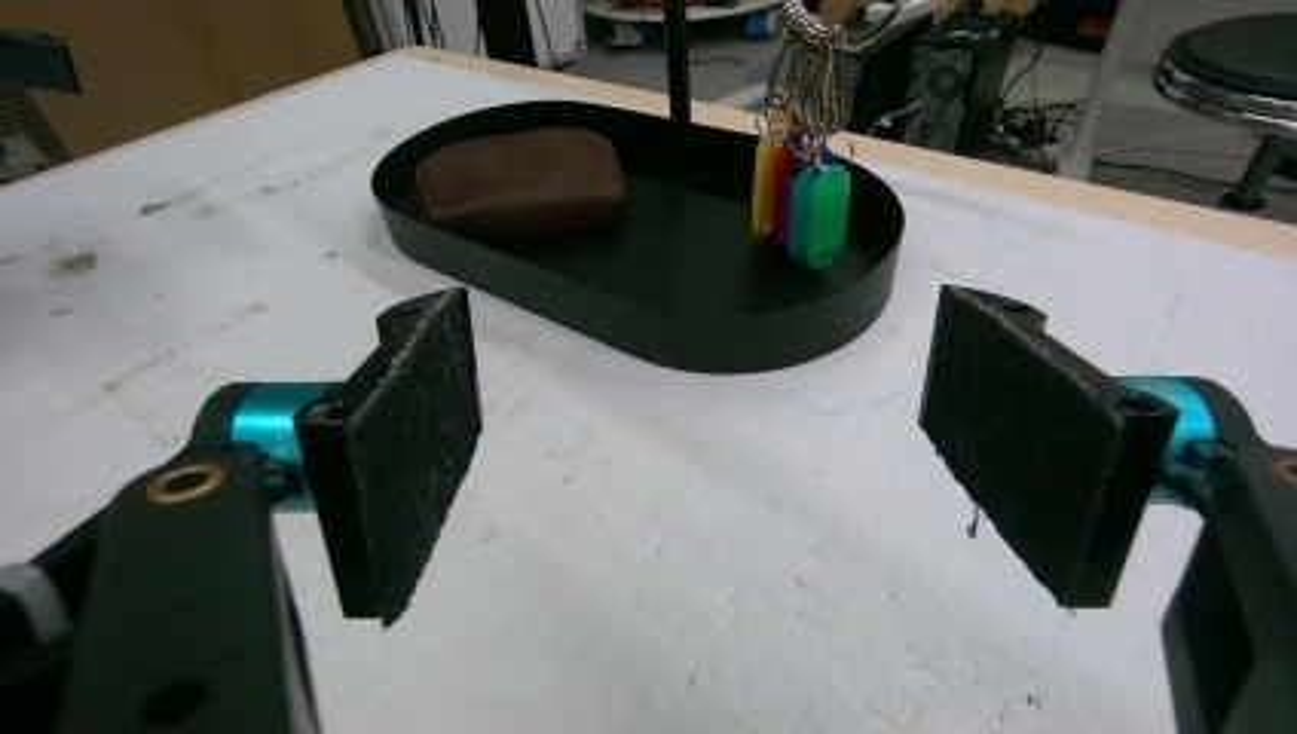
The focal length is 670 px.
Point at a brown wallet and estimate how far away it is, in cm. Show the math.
Pixel: (527, 185)
Edge pixels: (422, 197), (620, 174)
Size in pixels = sqrt((620 - 422)^2 + (197 - 174)^2) = 199 px
Physical size: about 10.1 cm
Depth = focal length * physical size / size in pixels = 670 * 10.1 / 199 = 34.0 cm
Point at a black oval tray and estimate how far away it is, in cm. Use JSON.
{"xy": [674, 289], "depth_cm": 31.0}
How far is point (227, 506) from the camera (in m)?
0.062
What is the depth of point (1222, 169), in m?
1.580
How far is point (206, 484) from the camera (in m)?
0.065
